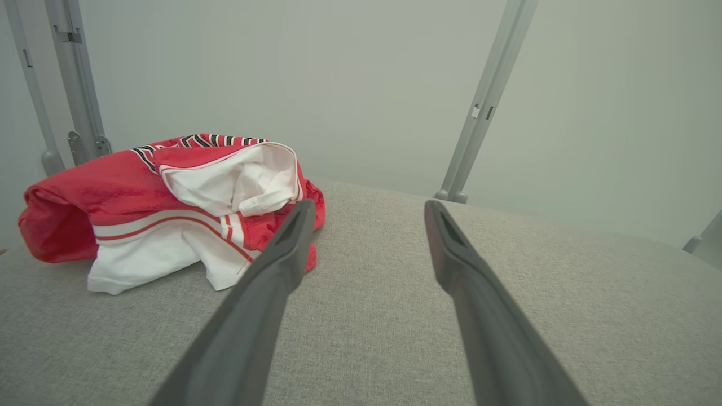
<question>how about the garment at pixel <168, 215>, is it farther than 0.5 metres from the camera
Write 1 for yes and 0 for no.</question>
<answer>0</answer>
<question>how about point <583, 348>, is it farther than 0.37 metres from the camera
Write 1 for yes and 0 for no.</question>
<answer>0</answer>
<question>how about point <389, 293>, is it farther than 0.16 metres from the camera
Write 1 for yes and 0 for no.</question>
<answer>1</answer>
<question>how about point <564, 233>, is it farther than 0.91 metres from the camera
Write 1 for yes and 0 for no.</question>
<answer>0</answer>
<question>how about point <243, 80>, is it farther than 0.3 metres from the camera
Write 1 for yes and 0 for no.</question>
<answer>1</answer>
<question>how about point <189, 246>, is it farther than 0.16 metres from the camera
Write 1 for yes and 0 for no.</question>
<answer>1</answer>
